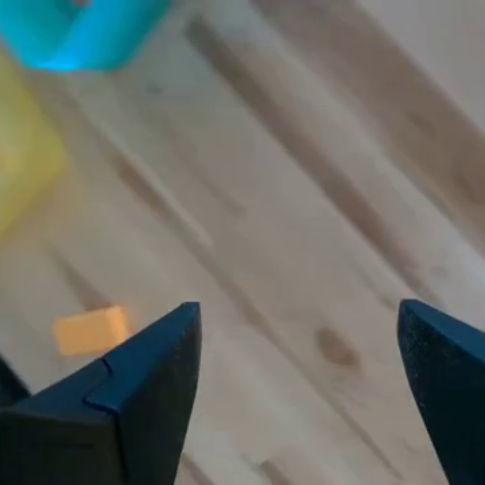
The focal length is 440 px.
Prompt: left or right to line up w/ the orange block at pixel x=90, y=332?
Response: left

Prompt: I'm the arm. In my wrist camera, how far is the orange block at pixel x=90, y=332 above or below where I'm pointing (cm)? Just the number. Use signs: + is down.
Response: 12.9

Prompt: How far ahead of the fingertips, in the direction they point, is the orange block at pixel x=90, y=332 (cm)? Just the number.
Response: 19.8

